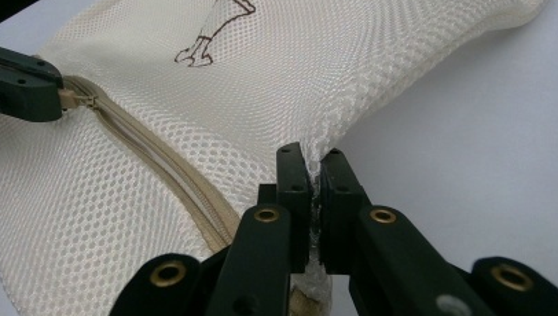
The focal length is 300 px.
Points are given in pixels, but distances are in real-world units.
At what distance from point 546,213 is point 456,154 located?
4.6cm

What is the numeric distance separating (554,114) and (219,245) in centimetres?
19.2

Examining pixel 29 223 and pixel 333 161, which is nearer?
pixel 333 161

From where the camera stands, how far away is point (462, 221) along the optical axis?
0.470ft

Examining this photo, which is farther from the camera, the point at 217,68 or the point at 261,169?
the point at 217,68

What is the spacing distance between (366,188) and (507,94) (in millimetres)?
106

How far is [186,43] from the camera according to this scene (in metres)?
0.247

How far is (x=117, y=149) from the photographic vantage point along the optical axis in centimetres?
14.6

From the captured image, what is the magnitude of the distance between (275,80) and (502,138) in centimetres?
13.6

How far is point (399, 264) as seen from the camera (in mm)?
55

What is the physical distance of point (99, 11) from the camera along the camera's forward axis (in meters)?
0.298

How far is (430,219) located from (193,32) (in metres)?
0.226

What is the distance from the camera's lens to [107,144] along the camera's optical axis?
15.1cm

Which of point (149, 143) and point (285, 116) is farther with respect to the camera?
point (285, 116)

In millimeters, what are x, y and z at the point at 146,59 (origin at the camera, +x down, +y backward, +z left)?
(-82, -248, 110)

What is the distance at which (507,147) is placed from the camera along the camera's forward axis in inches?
6.25

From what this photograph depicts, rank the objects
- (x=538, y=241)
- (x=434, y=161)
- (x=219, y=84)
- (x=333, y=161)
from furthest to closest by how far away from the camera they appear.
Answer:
1. (x=219, y=84)
2. (x=434, y=161)
3. (x=538, y=241)
4. (x=333, y=161)

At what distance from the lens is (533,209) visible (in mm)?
139

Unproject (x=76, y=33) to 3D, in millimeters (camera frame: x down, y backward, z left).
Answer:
(-120, -287, 195)

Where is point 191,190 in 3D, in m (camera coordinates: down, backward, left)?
(0.012, -0.108, 0.031)

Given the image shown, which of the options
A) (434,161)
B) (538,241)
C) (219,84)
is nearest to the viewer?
(538,241)

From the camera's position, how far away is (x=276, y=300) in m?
0.050

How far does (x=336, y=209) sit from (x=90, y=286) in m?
0.092
